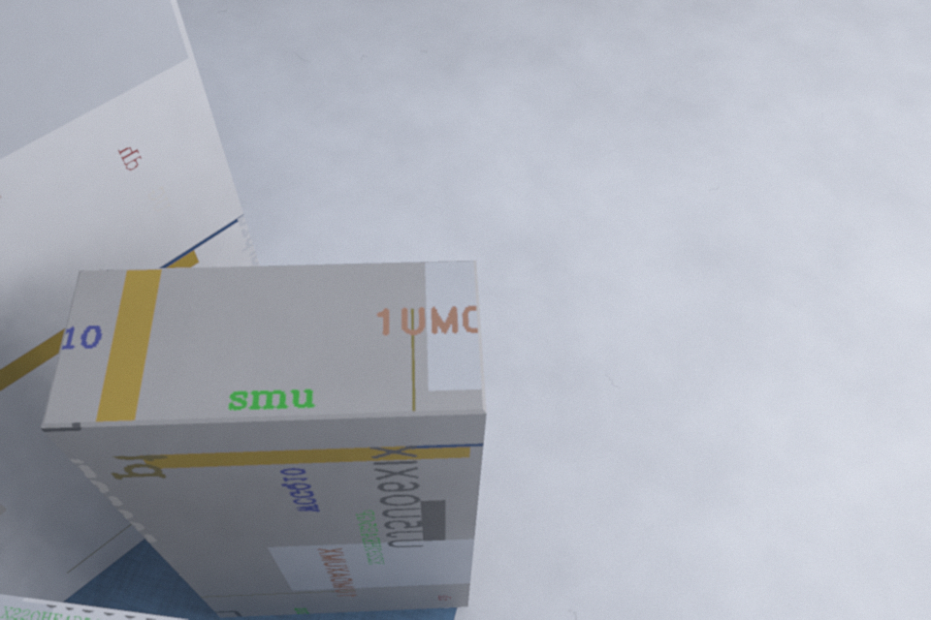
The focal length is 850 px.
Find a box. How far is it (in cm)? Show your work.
Location: (284, 427)
Edges: (58, 446), (484, 435)
Apparent span = sqrt((484 - 58)^2 + (446 - 435)^2) = 426 px
True span ≈ 9.6 cm
Depth = focal length * true span / apparent span = 850 * 9.6 / 426 = 19.2 cm
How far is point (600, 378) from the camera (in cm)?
39.2
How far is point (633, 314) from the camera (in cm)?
41.2
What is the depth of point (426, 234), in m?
0.43
